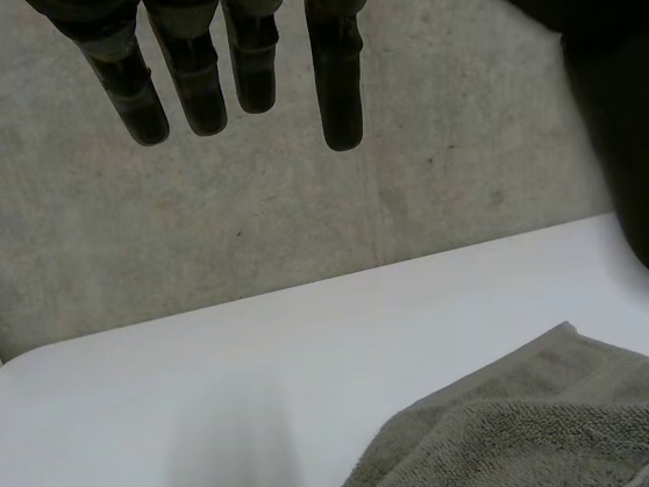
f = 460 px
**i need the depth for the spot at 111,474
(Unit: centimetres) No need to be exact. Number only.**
39

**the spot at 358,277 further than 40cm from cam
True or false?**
True

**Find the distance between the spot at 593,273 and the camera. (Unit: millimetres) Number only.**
575

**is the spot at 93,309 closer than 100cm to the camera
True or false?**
True

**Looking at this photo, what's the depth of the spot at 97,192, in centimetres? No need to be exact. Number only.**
62

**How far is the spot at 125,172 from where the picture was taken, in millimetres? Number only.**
622

